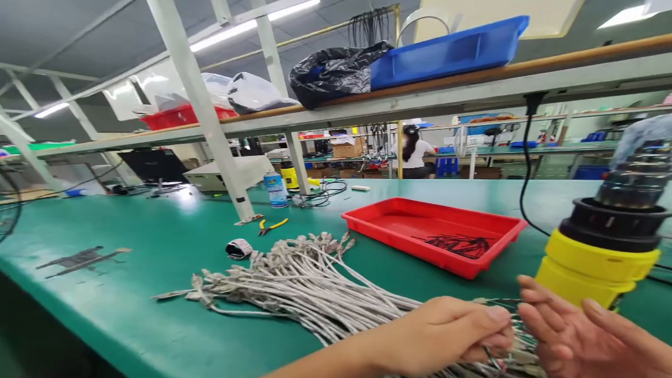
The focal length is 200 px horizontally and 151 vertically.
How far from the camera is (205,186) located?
5.047ft

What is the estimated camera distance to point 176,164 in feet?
5.349

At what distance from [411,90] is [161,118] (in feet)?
2.862

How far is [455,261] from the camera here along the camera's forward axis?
0.312 m

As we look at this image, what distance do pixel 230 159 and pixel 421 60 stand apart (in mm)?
611

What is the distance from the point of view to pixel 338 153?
11.374ft

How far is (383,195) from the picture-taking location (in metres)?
1.230

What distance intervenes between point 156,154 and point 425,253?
2.025 m

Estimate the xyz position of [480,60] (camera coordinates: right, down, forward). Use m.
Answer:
(0.222, -0.262, 0.308)

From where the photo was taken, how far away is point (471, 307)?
0.468 feet

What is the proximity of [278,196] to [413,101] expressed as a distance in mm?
684

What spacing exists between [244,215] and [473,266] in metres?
0.712

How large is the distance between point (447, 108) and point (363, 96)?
32.3cm

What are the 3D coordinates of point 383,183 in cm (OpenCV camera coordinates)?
(31.9, -4.3, 131.8)

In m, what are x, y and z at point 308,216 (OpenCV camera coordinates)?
(-0.116, 0.162, 0.867)

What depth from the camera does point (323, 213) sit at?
0.875 metres

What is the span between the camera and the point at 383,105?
416mm

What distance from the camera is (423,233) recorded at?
19.97 inches
